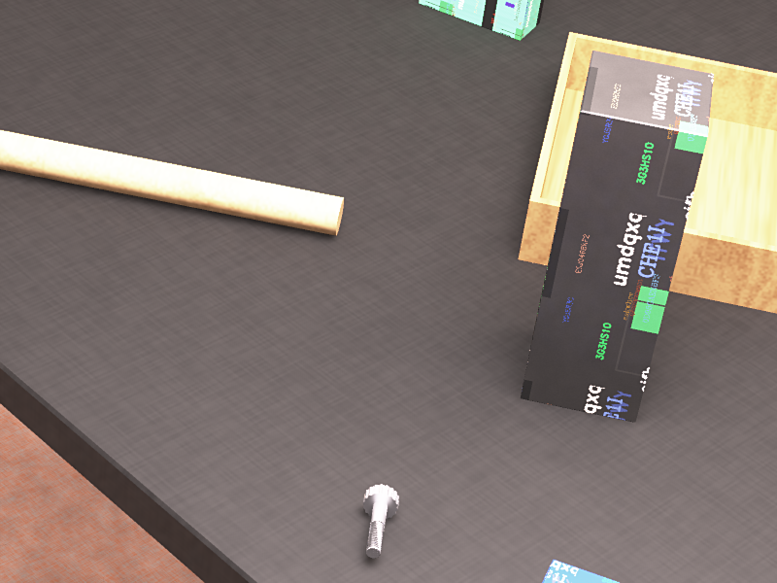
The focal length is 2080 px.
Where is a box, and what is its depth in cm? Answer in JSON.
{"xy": [618, 234], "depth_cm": 115.9}
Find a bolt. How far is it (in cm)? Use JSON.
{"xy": [379, 510], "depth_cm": 112.1}
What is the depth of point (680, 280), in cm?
134.0
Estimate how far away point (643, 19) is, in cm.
164.4
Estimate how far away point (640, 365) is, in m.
1.207
